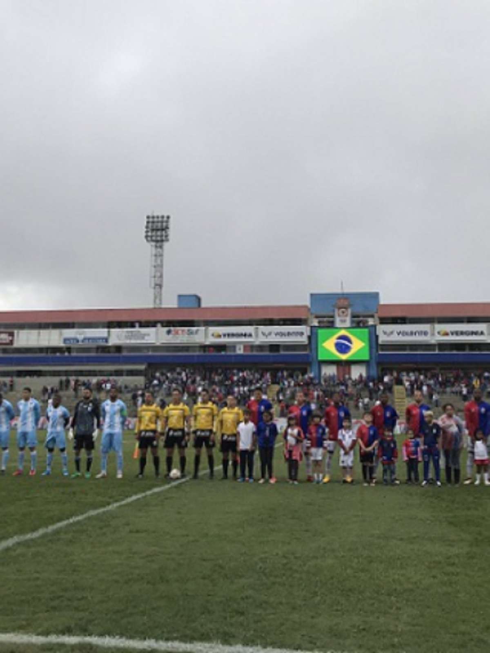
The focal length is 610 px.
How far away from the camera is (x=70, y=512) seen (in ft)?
29.8

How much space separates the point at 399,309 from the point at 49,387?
109 feet

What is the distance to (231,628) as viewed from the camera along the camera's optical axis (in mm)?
4449

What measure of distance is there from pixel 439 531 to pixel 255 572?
126 inches

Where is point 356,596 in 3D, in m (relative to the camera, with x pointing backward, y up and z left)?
(-5.18, -2.28, -0.94)

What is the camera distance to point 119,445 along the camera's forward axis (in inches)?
539

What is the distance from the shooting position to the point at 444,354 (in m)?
56.6

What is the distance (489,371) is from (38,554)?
5534cm

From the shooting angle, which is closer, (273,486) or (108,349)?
(273,486)

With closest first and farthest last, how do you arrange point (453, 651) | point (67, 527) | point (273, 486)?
point (453, 651) < point (67, 527) < point (273, 486)

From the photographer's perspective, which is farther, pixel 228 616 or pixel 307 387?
pixel 307 387

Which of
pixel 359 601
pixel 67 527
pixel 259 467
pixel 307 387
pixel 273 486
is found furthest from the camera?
pixel 307 387

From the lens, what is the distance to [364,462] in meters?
13.2

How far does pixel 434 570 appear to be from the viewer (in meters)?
6.00

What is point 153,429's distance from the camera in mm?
13570

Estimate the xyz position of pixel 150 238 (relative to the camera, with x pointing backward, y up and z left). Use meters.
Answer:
(-73.12, 10.52, 11.25)

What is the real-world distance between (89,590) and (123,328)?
58.3 metres

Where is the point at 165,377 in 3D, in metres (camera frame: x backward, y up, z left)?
(-54.41, -4.50, 7.07)

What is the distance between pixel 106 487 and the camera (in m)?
11.9

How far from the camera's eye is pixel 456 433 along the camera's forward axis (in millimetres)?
13234

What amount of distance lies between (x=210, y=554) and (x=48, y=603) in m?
2.01

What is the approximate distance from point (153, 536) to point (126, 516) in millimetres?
1413

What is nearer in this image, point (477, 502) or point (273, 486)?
point (477, 502)
